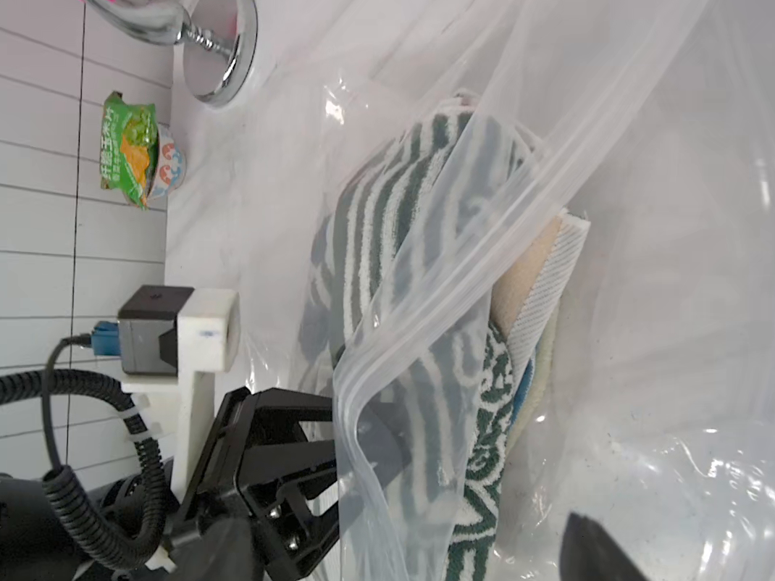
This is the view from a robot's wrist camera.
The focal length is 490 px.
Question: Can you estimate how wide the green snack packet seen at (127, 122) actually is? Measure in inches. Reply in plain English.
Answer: Width-wise, the green snack packet seen at (127, 122) comes in at 2.9 inches.

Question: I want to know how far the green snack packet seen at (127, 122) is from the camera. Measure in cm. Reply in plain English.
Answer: In this image, the depth of the green snack packet seen at (127, 122) is roughly 64.0 centimeters.

